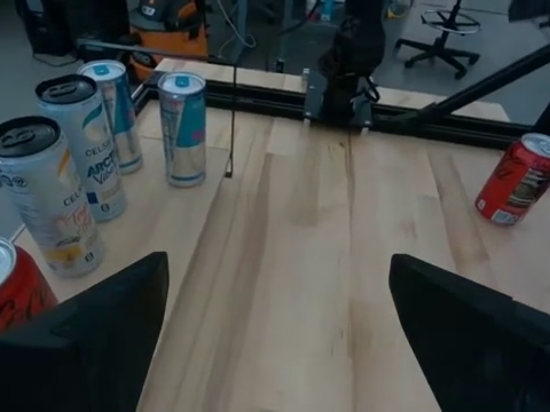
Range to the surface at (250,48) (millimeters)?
Approximately 3022 millimeters.
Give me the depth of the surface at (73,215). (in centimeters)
Approximately 31.7 centimeters.
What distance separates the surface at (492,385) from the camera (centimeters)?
Approximately 7.5 centimeters.
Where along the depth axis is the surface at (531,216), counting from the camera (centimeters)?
Approximately 58.0 centimeters.
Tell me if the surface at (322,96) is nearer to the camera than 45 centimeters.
No.
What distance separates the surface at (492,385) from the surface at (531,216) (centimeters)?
Approximately 61.2 centimeters.
